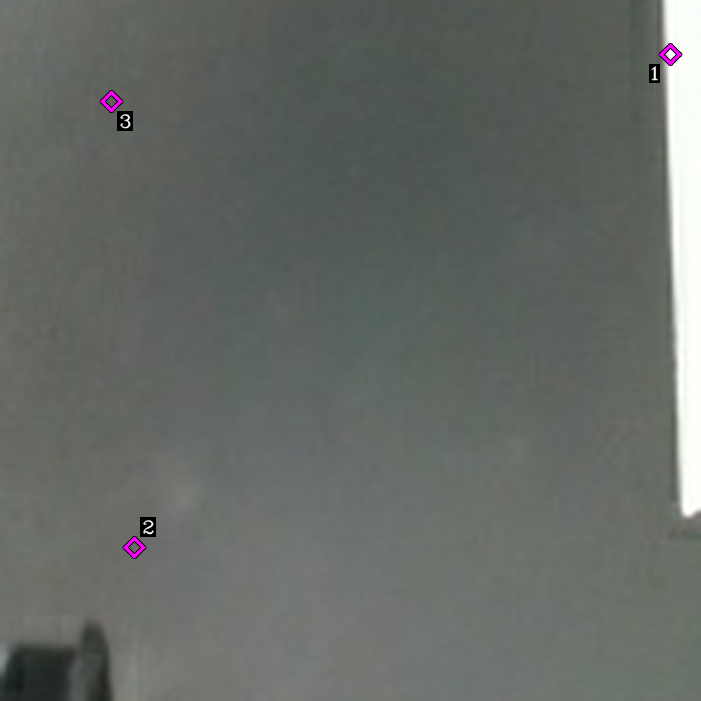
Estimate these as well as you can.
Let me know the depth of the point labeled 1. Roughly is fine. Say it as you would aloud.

Eighteen centimetres

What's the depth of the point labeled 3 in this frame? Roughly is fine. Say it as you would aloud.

Fifteen centimetres

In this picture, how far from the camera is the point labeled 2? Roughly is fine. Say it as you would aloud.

Seventeen centimetres

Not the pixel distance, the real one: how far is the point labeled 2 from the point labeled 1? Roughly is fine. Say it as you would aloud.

Fourteen centimetres

